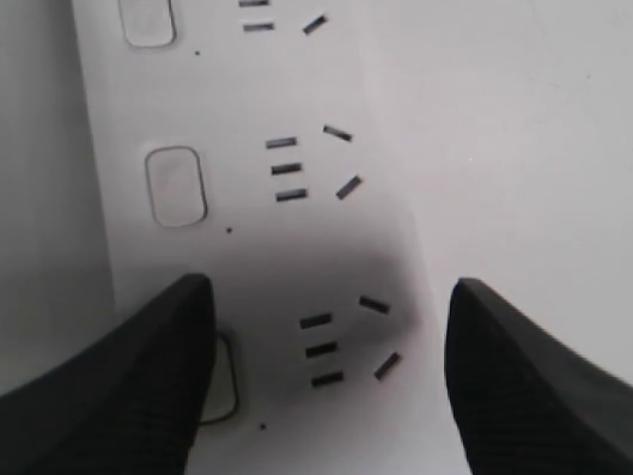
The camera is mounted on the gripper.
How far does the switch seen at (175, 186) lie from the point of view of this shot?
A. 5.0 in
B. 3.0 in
A
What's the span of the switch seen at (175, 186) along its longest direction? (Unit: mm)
17 mm
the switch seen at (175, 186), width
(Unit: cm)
1.1 cm
